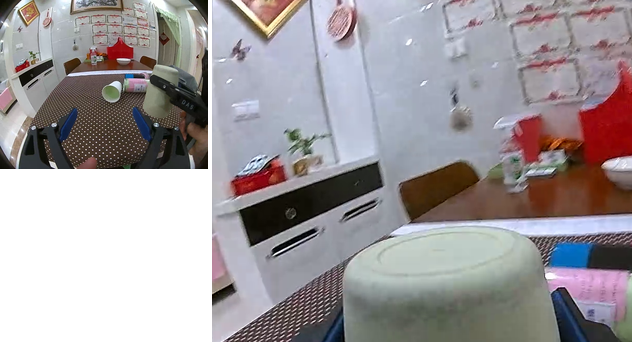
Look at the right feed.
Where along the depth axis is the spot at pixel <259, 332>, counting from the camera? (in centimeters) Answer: I'd estimate 39.8 centimeters.
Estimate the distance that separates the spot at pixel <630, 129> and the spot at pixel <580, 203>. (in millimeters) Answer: It comes to 518 millimeters.
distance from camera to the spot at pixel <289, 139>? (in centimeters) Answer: 158.2 centimeters from the camera.
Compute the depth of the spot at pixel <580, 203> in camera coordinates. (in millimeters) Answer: It's roughly 667 millimeters from the lens.
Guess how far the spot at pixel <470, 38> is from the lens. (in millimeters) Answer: It's 1385 millimeters away.
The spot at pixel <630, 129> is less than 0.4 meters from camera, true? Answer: No
